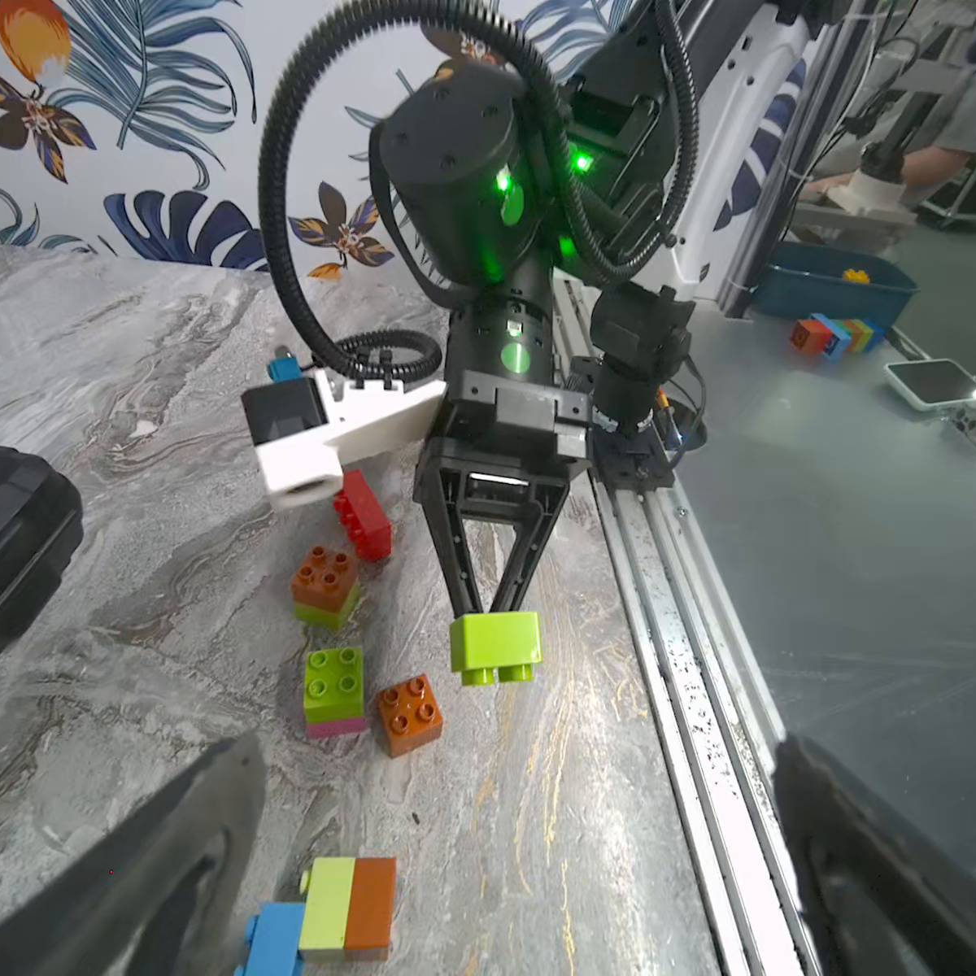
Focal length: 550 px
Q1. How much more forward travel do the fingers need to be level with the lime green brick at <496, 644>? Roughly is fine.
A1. 11 centimetres

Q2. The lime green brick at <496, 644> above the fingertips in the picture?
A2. yes

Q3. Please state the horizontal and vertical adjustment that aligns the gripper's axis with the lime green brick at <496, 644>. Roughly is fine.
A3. left: 1 centimetre / down: 8 centimetres

